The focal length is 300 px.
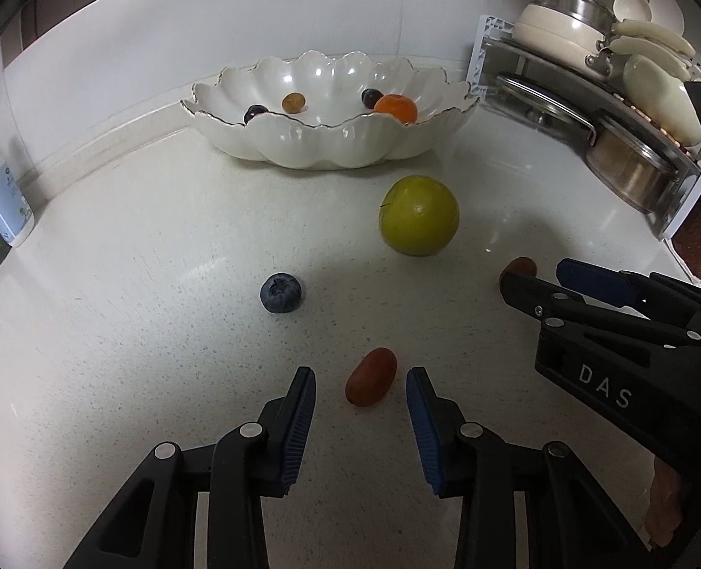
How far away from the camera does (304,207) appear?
211mm

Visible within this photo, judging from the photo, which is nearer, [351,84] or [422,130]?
[422,130]

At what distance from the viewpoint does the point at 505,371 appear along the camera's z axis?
139mm

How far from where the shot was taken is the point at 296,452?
0.078 m

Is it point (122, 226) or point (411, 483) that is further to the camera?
point (122, 226)

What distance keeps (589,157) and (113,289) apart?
58.4 centimetres

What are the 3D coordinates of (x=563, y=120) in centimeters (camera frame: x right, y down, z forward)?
(31.5, -25.3, 31.0)

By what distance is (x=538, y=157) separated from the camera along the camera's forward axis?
30.3 centimetres

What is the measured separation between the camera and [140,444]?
108 millimetres

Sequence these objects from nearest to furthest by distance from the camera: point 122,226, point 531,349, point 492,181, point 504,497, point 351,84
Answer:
point 504,497 → point 531,349 → point 122,226 → point 492,181 → point 351,84

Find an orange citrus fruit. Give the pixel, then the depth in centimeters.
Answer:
(396,108), 25.8 centimeters

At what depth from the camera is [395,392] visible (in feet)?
0.436

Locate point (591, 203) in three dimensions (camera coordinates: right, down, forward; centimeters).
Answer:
(27.8, -9.9, 25.3)

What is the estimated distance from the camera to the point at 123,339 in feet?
0.466

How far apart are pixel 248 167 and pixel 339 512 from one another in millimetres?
267

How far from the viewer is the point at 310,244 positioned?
188mm

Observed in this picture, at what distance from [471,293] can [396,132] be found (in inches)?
4.56

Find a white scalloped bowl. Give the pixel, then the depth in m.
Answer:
(325, 139), 0.177 m

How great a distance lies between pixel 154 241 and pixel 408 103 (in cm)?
26.5
